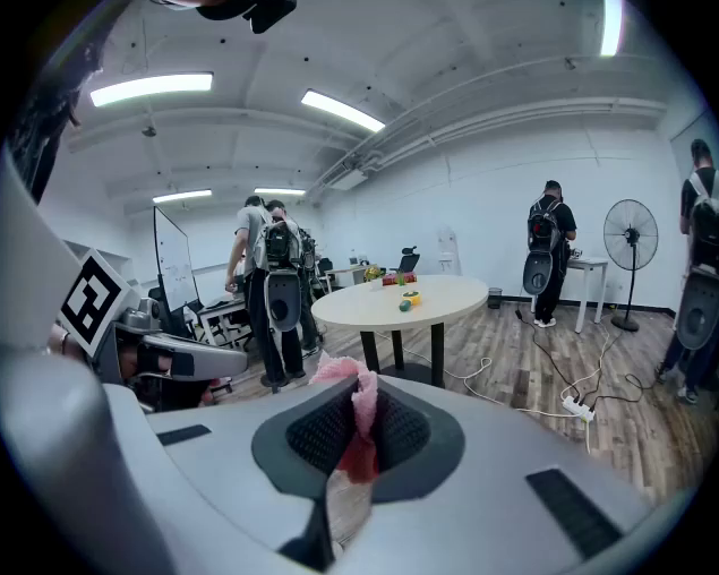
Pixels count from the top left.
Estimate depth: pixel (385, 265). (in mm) ~4109 millimeters
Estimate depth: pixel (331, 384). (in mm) ~91 millimeters
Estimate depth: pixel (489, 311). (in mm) ~2071 millimeters
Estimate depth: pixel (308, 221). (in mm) ~5254 millimeters
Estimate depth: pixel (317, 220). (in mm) ~5474 millimeters
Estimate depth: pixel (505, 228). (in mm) ~2103 millimeters
